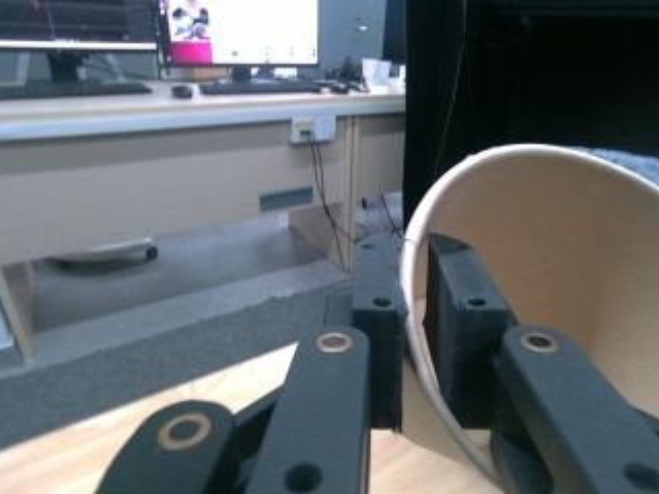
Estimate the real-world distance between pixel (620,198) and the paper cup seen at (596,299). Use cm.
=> 4.1 centimeters
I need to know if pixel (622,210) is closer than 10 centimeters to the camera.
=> no
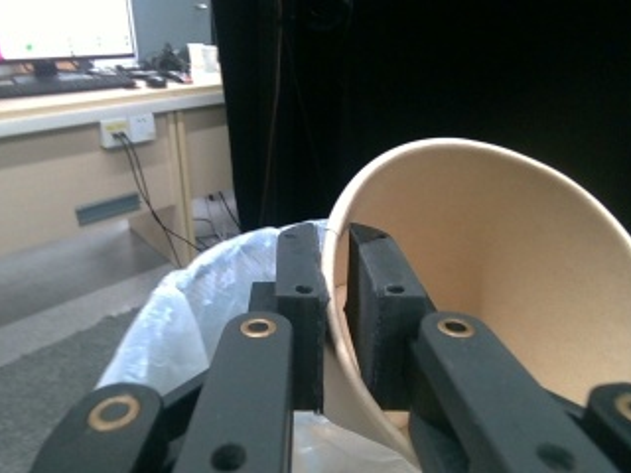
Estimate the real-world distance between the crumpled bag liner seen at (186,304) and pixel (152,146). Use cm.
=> 132.1 centimeters
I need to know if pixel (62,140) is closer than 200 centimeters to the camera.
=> yes
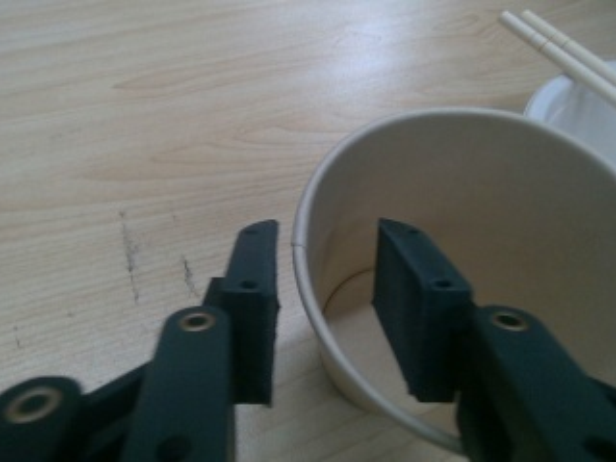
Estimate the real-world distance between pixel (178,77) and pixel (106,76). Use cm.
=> 3.8 centimeters
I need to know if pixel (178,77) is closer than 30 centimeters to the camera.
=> yes
